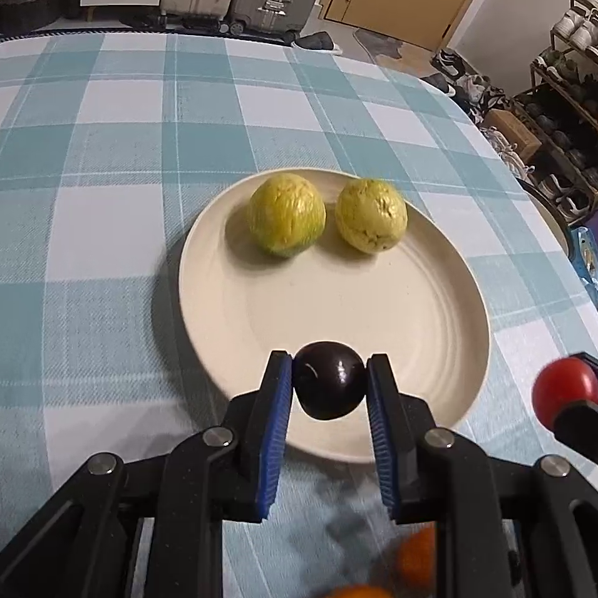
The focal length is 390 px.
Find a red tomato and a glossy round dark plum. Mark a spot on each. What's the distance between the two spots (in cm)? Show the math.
Red tomato: pixel (567, 381), depth ≈ 12.2 cm
Glossy round dark plum: pixel (330, 373), depth ≈ 11.8 cm
Offset in the image plane ≈ 9.0 cm
Depth offset = 12.2 - 11.8 = 0.4 cm
Total distance = √(offset in the image plane² + depth offset²) = √(9.0² + 0.4²) = 9.0 cm
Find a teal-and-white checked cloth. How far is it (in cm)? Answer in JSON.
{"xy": [10, 322], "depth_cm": 15.5}
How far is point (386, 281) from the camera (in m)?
0.265
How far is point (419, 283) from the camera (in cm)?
27.5
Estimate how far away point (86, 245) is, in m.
0.201
